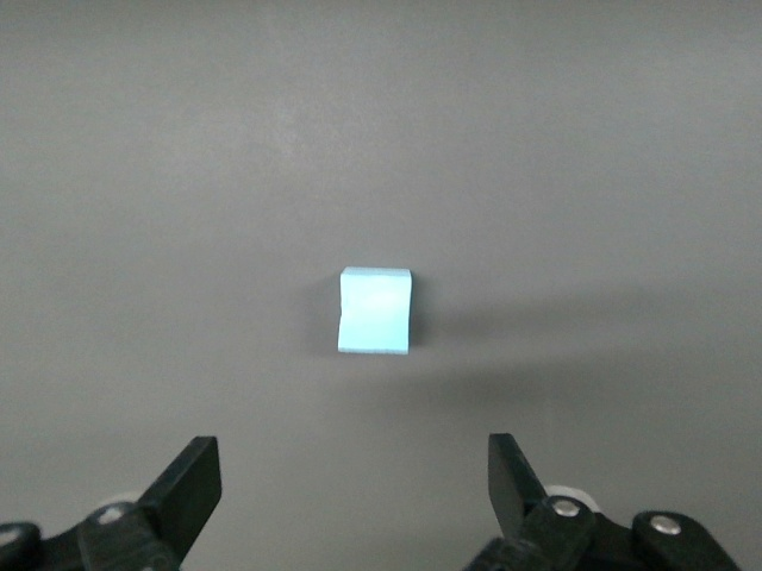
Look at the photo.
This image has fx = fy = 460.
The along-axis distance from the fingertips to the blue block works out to 20 cm.
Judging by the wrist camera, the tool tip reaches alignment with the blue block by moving up.
